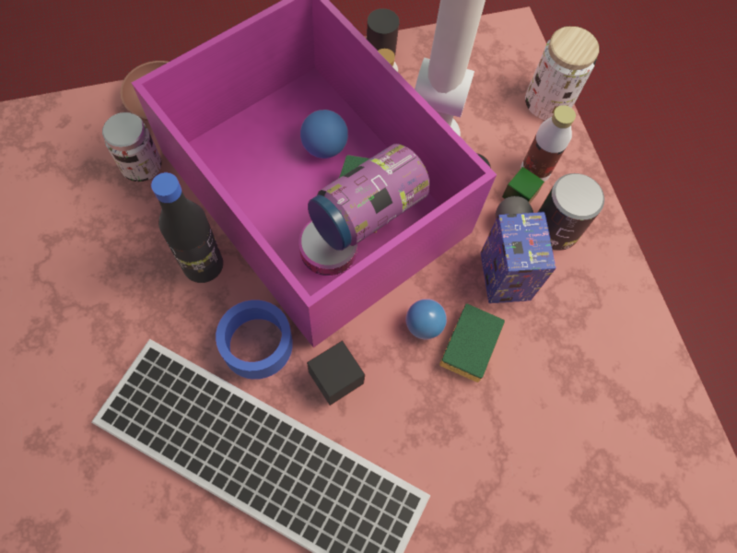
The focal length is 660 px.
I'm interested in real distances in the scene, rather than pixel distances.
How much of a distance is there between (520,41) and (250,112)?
489mm

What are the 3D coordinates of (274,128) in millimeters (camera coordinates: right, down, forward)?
(-152, -238, 1062)

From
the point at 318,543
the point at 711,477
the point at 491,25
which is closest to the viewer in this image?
the point at 318,543

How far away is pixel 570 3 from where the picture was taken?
219.7cm

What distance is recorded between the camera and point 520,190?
39.12 inches

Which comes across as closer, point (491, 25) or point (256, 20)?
point (256, 20)

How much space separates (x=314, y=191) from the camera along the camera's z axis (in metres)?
1.021

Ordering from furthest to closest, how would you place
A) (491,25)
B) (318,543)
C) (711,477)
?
1. (491,25)
2. (711,477)
3. (318,543)

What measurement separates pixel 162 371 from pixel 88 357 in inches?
4.39

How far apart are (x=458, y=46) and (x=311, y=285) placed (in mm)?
383

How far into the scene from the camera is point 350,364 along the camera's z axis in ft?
2.840

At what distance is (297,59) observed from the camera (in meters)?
1.060

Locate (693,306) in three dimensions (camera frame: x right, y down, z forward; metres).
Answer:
(0.886, 0.082, 1.800)

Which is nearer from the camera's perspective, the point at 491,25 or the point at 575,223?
the point at 575,223

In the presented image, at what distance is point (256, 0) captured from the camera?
2144 millimetres

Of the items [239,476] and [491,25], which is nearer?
[239,476]

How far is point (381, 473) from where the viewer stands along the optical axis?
2.806ft

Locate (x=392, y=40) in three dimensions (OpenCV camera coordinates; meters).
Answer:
(0.040, -0.386, 1.079)

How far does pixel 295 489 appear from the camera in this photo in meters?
0.840

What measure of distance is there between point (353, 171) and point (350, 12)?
1.460 metres

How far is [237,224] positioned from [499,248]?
0.349m

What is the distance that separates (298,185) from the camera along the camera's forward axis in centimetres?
102.4

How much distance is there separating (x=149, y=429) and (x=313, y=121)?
494 mm
